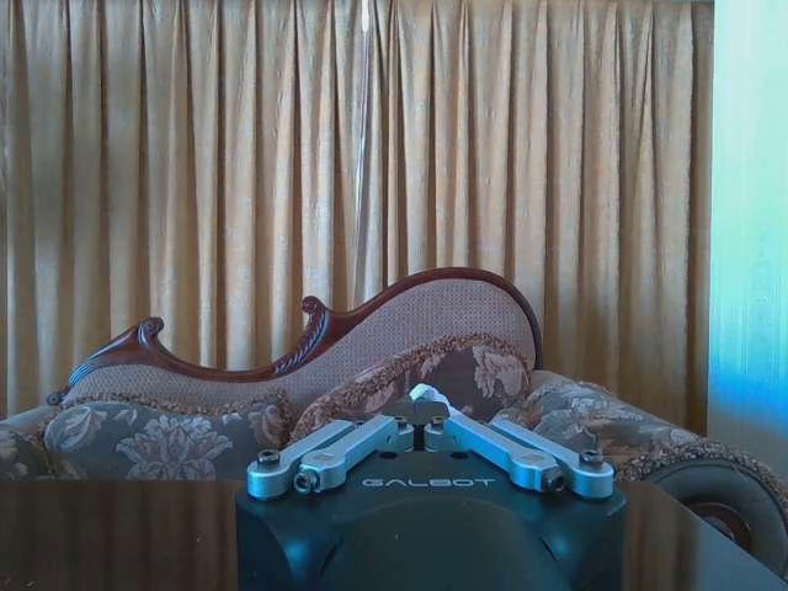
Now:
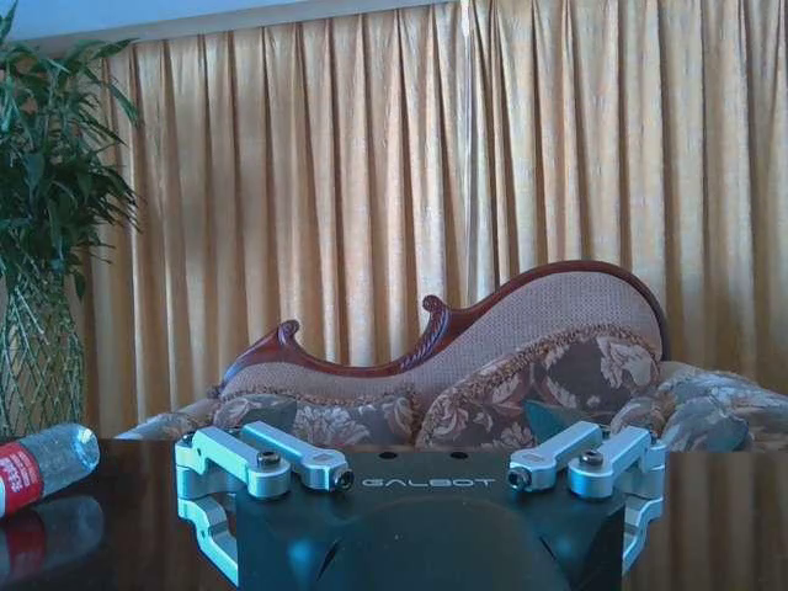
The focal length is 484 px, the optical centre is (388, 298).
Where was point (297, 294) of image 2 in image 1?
[169, 288]
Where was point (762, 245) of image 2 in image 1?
[627, 263]
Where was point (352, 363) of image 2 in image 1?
[228, 366]
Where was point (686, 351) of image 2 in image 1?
[559, 360]
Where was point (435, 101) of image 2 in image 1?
[330, 94]
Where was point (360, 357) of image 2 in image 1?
[237, 359]
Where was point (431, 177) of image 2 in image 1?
[322, 173]
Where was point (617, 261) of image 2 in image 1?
[501, 271]
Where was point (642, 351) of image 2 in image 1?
[514, 361]
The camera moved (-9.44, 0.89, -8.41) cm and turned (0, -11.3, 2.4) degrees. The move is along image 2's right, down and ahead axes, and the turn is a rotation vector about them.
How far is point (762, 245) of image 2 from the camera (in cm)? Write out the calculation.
Match in image 1: (627, 263)
Lens distortion: small
With the camera's turn undone = (627, 263) rotated by (0, 11.3, -2.4) degrees = (758, 245)
Parallax in x = 758 - 762 = -4 px, too small to triangulate
Depth ≈ 210.6 cm
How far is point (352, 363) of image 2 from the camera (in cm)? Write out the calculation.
Match in image 1: (228, 366)
Lens distortion: small
With the camera's turn undone = (228, 366) rotated by (0, 11.3, -2.4) degrees = (331, 367)
Parallax in x = 331 - 352 = -21 px
Pixels from centre = 331 - 388 = -57 px
Depth = (focal length * move right - pixels from centre * move ahead) / parallax = (484 * (-9.44) - (-57) * (-8.41)) / (-21) = (-4568.96 - 479.37) / (-21) = -5048.33 / (-21) = 240.4 cm
